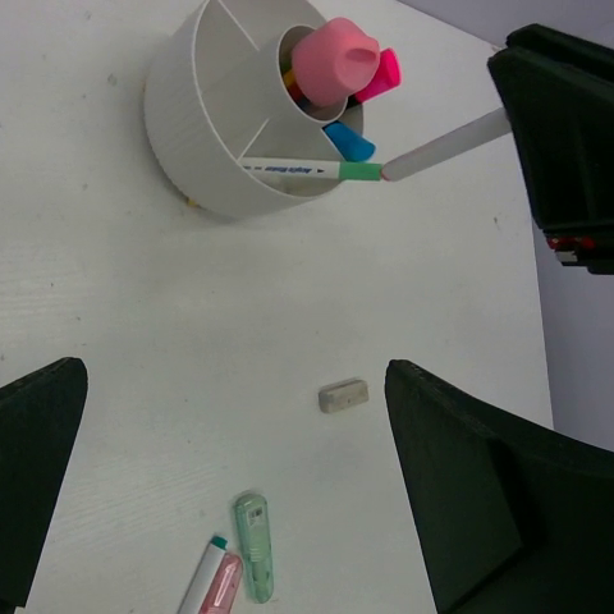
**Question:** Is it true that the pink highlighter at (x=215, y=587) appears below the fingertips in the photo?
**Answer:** Yes

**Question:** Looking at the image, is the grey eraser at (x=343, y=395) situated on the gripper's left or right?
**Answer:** Right

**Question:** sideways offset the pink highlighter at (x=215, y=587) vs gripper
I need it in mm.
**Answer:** Left: 23 mm

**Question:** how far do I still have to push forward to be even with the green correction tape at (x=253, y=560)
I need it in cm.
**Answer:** 1.5 cm

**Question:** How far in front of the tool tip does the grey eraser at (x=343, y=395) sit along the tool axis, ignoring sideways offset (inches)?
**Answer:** 5.9 in

